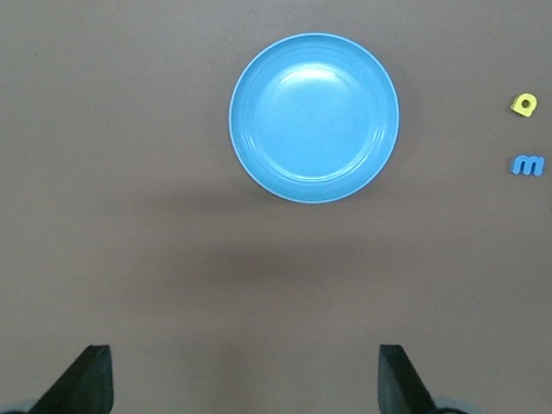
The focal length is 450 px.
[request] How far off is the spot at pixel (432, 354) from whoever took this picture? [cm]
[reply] It's roughly 62.3 cm from the lens.
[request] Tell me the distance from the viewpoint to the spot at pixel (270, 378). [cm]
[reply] Somewhere near 63.3 cm.
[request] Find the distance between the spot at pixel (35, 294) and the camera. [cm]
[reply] Approximately 60.3 cm.
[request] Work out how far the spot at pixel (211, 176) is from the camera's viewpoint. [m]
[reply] Roughly 0.561 m.
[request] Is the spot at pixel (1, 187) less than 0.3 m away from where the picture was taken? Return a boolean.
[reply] false
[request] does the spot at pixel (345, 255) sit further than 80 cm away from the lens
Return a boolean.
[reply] false
